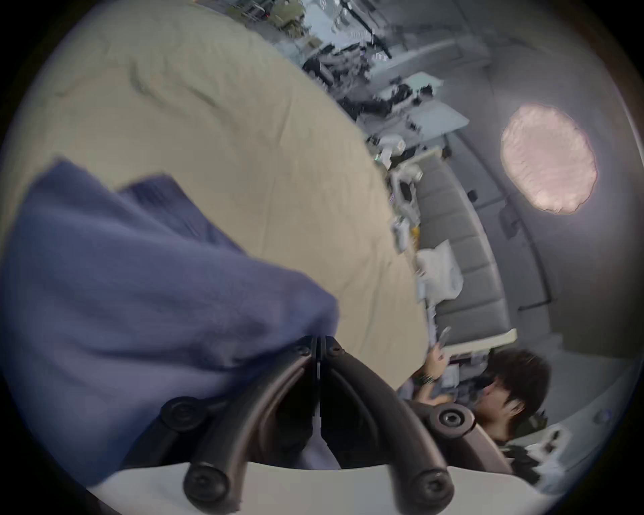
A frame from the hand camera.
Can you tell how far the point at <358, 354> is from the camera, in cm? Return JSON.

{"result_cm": 22.8}

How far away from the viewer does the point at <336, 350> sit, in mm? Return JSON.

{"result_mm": 92}

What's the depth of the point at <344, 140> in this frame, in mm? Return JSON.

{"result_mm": 499}

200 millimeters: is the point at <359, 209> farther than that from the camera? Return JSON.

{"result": true}

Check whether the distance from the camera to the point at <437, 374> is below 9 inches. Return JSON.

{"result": false}

